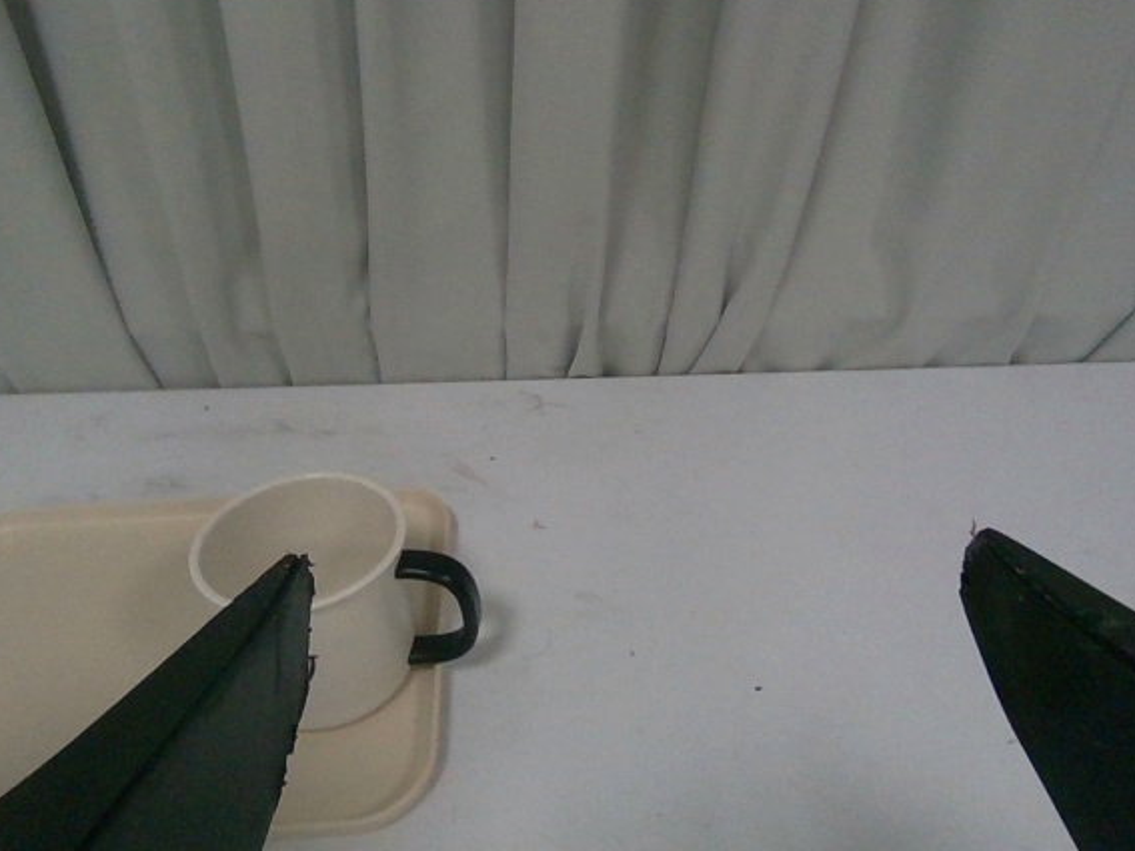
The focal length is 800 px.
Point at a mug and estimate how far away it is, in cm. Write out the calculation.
Location: (335, 519)
Edge pixels: (264, 488), (405, 677)
Size in the image = √((405 - 264)² + (677 - 488)²) = 236 px
Actual size ≈ 11.6 cm
Depth = focal length · actual size / size in the image = 800 · 11.6 / 236 = 39.3 cm
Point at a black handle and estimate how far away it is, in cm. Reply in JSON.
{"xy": [421, 565], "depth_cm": 35.6}
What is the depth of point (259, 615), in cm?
8.5
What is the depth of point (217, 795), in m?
0.076
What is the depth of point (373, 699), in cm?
37.7
